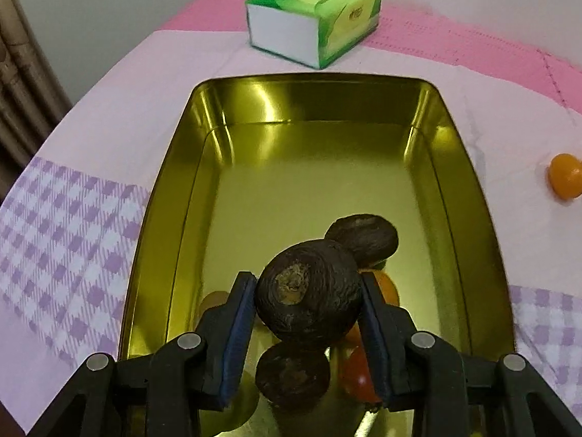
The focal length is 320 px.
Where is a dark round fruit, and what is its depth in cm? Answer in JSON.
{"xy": [307, 294], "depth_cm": 9.9}
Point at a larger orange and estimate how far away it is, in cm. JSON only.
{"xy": [566, 171], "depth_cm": 18.9}
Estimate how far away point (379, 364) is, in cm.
7.4
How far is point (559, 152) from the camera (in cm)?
23.4
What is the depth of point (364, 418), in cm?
13.1
